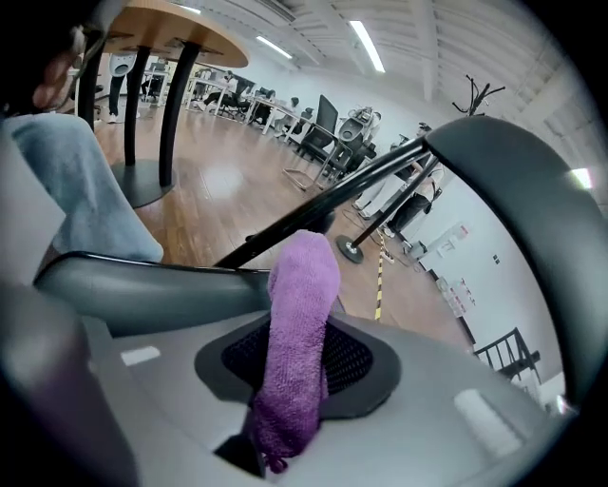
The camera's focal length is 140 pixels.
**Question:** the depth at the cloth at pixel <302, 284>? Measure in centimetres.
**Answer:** Estimated at 8.5 cm.

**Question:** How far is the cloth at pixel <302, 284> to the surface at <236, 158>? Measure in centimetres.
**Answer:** Approximately 171.3 cm.

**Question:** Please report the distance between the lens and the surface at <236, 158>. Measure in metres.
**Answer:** Close to 1.350 m.

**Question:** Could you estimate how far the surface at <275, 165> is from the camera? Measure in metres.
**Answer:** Its depth is about 1.751 m.

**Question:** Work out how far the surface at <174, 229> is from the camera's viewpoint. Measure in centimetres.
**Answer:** Depth: 52.8 cm.

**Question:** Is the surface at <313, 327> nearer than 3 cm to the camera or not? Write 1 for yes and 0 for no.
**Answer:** 0

